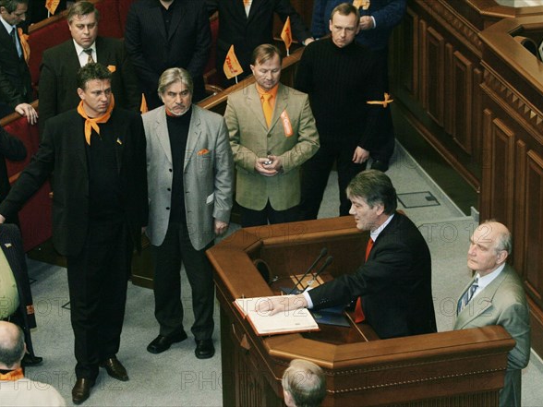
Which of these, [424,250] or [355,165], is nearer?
[424,250]

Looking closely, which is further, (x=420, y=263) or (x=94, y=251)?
(x=94, y=251)

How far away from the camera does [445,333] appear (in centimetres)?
725

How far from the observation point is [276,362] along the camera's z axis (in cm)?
717

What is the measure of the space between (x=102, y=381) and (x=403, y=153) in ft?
14.9

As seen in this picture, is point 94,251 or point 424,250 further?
point 94,251

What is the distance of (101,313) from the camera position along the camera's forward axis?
995 cm

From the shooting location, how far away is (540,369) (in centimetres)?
1003

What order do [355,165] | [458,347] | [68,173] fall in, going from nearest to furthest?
1. [458,347]
2. [68,173]
3. [355,165]

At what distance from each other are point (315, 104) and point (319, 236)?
8.49 feet

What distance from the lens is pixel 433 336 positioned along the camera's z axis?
7.24 metres

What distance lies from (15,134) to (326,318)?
3.87 meters

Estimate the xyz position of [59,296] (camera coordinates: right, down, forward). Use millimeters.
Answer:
(-1344, 591, 11645)

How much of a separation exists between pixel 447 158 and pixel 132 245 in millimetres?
3934

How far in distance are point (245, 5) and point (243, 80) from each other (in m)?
0.55

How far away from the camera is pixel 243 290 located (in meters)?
7.97

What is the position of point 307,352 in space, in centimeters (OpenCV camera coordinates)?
(14, 57, 709)

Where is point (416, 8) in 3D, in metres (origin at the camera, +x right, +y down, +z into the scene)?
(1.09, -1.46, 13.75)

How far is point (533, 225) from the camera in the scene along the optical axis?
1021 centimetres

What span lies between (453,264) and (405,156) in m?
2.45

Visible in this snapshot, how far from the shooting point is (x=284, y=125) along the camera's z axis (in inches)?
412

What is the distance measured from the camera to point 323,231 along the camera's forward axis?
8860 millimetres

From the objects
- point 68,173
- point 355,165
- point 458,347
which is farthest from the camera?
point 355,165
